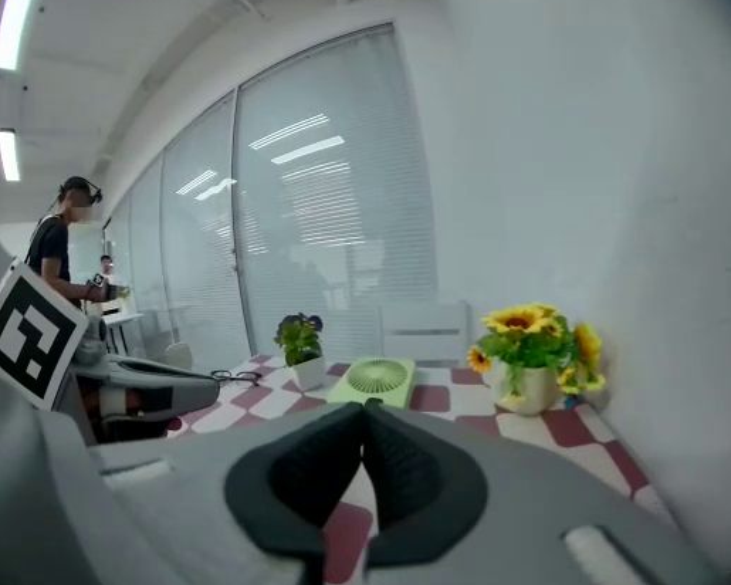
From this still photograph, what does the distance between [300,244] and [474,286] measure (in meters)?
0.800

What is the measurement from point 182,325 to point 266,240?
1215mm

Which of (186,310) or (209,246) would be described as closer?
(209,246)

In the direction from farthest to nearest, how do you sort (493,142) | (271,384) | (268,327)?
(268,327) → (493,142) → (271,384)

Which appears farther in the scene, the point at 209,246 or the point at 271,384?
the point at 209,246

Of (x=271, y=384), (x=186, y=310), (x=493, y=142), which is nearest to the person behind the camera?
(x=271, y=384)

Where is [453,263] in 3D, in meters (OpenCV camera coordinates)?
(0.340, -0.113, 0.791)

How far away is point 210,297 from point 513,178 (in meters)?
1.772

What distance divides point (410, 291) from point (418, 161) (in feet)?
1.777

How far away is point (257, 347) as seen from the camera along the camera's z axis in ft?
3.874

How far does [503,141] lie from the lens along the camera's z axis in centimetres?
63.5

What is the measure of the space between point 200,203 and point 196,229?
18.2 centimetres

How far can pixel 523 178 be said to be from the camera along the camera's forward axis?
63.0 cm

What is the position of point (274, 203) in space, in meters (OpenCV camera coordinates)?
(-0.474, -0.466, 1.027)

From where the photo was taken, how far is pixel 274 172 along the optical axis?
3.304ft

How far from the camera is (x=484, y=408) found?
293mm

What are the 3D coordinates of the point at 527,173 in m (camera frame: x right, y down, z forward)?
(0.594, -0.440, 0.622)

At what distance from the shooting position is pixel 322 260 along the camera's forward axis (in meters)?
0.974

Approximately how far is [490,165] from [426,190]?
0.270 m

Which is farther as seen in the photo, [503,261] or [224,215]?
[224,215]

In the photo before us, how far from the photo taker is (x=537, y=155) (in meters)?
0.598

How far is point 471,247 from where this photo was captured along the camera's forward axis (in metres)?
0.757

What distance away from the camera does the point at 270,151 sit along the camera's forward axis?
3.293 ft
